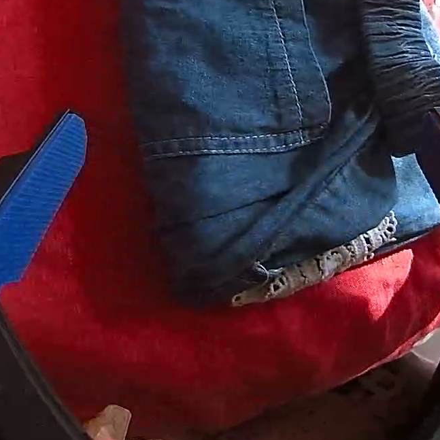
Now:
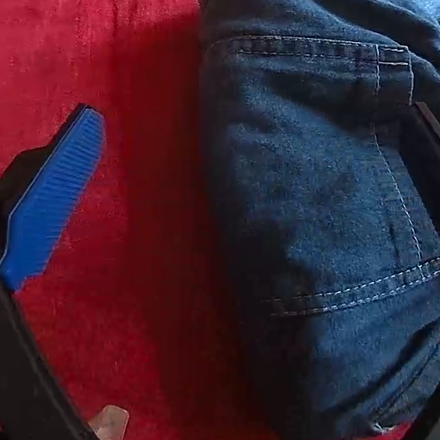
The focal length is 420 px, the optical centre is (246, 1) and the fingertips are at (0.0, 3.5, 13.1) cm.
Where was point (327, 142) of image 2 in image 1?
[222, 13]
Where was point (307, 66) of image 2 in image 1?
out of view
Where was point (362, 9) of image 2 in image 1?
out of view
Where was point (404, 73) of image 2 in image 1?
out of view
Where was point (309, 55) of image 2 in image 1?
out of view
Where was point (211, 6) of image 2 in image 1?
out of view
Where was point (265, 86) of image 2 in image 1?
out of view
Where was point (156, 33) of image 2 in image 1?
out of view
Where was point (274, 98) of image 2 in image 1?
out of view
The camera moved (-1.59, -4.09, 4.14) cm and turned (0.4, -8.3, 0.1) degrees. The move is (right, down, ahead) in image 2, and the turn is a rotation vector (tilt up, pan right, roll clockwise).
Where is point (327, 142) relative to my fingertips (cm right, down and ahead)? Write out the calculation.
Same point in image 1: (222, 13)
Lens distortion: small
Without the rotation = (222, 13) rotated by (-0.4, 8.3, -0.1) degrees = (283, 16)
Shift in y = 16 - 142 = -126 px
Pixels from centre = 16 - 1 = 15 px
Depth = (focal length * move down - pixels from centre * move ahead) / shift = (420 * (-4.09) - 15 * 4.14) / (-126) = (-1717.8 - 62.1) / (-126) = -1779.9 / (-126) = 14.1 cm
Right of the camera: about 2.9 cm
Down from the camera: about 5.0 cm
Offset = (right, down, depth) - fingertips = (2.9, 5.0, 14.1) - (0.0, 3.5, 13.1) = (2.9, 1.5, 1.0) cm
Between the fingers? maybe
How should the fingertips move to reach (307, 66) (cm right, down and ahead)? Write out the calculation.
Same point in image 1: out of view, so can't triangulate
Depth by eye: about 14.7 cm
Right of the camera = (x - centre x) * depth / focal length = (307 - 246) * 14.7 / 420 = 2.1 cm
Down from the camera = (y - centre y) * depth / focal length = (66 - 1) * 14.7 / 420 = 2.3 cm
Offset = (right, down, depth) - fingertips = (2.1, 2.3, 14.7) - (0.0, 3.5, 13.1) = (2.1, -1.2, 1.6) cm
Between the fingers? no
